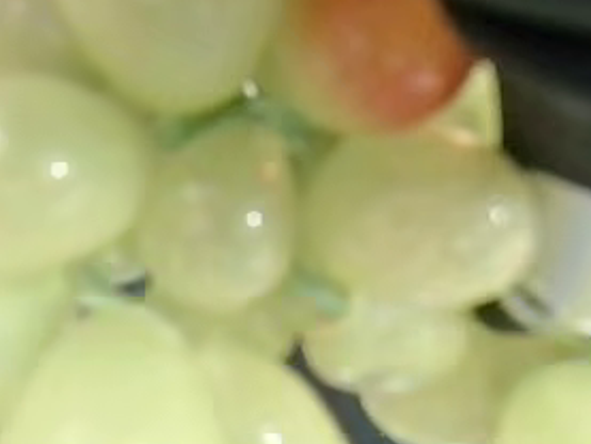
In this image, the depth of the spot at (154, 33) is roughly 6.3 centimetres.
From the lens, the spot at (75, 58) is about 7.3 centimetres away.
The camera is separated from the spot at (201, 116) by 7.9 centimetres.
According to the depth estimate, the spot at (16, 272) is 6.3 centimetres from the camera.
